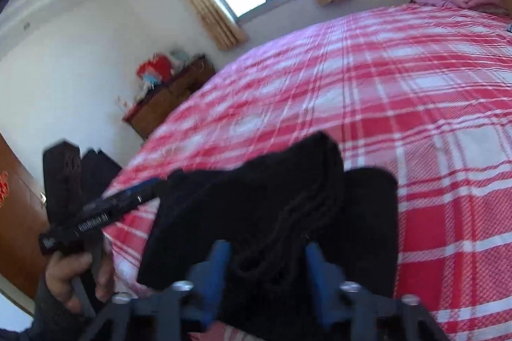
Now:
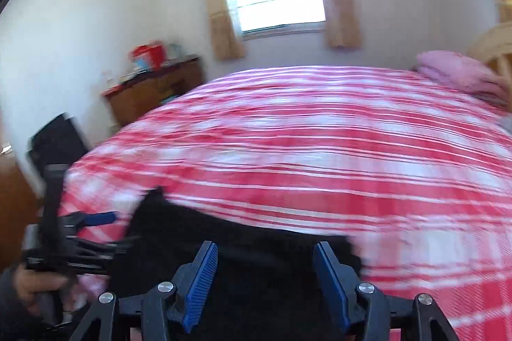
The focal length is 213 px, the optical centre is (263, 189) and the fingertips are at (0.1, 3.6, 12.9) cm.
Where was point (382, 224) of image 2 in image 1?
[410, 137]
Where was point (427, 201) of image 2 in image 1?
[454, 105]
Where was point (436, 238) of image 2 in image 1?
[474, 138]
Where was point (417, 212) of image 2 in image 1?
[446, 117]
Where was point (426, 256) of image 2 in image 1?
[467, 159]
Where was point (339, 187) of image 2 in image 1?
[358, 115]
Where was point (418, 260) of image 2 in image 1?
[459, 166]
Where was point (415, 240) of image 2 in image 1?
[450, 144]
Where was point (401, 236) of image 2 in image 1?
[434, 144]
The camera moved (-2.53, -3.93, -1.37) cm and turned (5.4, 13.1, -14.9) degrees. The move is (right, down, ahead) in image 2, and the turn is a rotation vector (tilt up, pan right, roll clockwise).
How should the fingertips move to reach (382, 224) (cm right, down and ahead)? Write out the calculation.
Same point in image 1: (410, 137)
Lens distortion: too large to triangulate
Estimated depth ≈ 20.7 cm
Right of the camera ≈ 13.2 cm
Down from the camera ≈ 4.0 cm
Offset = (right, down, depth) − fingertips = (13.2, 4.0, 20.7) − (0.1, 3.6, 12.9) = (13.1, 0.4, 7.8) cm
If I closed now, would that point be between the fingertips? no
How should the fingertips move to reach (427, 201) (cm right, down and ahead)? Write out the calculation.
Same point in image 1: (454, 105)
Lens distortion: too large to triangulate
Estimated depth ≈ 21.3 cm
Right of the camera ≈ 21.0 cm
Down from the camera ≈ 1.6 cm
Offset = (right, down, depth) − fingertips = (21.0, 1.6, 21.3) − (0.1, 3.6, 12.9) = (20.9, -2.0, 8.4) cm
If I closed now, would that point be between the fingertips? no
